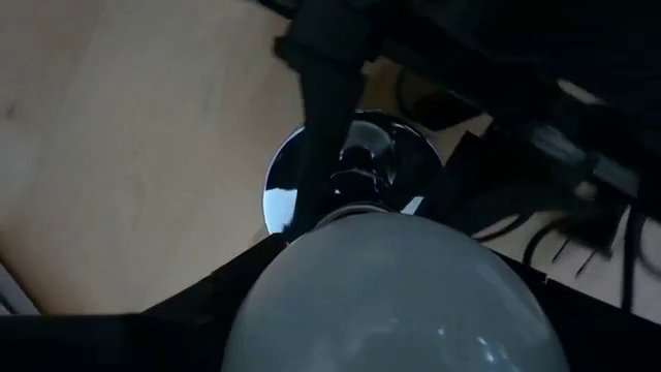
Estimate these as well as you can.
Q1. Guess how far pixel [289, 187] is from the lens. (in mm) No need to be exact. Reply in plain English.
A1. The distance from the camera to pixel [289, 187] is 152 mm.

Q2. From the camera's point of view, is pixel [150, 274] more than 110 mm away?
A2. yes

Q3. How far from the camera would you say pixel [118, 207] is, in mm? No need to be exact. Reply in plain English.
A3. The picture puts pixel [118, 207] at a depth of 185 mm.

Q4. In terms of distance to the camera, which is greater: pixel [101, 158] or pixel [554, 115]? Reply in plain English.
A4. Between pixel [101, 158] and pixel [554, 115], the one lying at greater depth is pixel [101, 158].

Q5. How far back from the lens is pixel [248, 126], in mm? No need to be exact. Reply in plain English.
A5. Relative to the camera, pixel [248, 126] sits at a depth of 169 mm.

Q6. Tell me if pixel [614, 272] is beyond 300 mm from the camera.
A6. no

